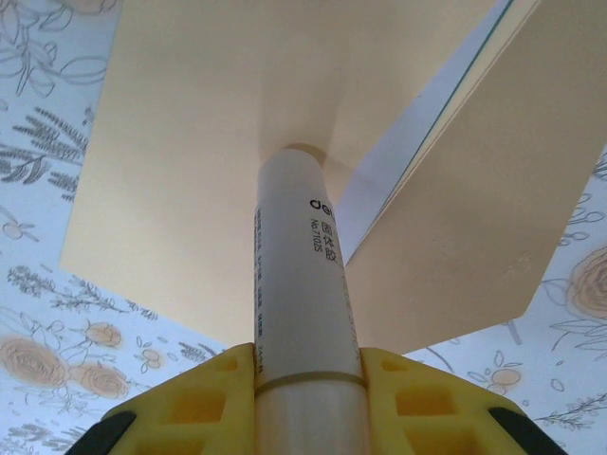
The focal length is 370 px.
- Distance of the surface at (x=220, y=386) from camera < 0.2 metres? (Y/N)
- Y
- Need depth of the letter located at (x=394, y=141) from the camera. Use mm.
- It's about 126 millimetres away.
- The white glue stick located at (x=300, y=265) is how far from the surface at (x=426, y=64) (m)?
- Around 0.075 metres, point to point.
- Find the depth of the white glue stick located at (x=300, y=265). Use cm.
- It's 9.2 centimetres away.
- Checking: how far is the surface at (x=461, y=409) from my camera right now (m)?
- That's 0.066 metres.
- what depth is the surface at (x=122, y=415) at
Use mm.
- 62 millimetres.
